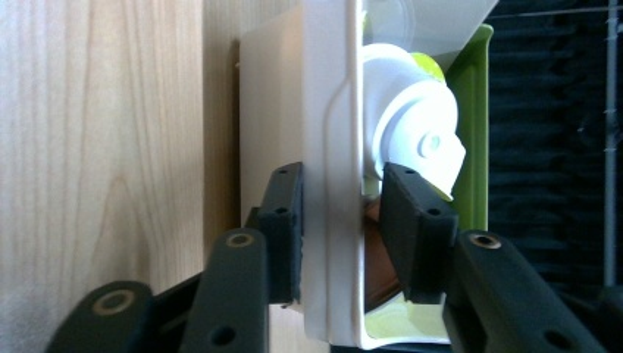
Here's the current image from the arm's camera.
* **the white cup near x=412, y=133 depth:** 10.2 centimetres
* **the spot at pixel x=218, y=215 depth value:** 13.5 centimetres
* **distance from camera to the spot at pixel x=607, y=84:** 202.0 centimetres
* **front-most of the spot at pixel x=582, y=215, the spot at pixel x=287, y=68:** The spot at pixel x=287, y=68
* **camera depth of the spot at pixel x=589, y=78:** 206.4 centimetres
* **the white tray near x=334, y=111 depth (from camera):** 8.9 centimetres
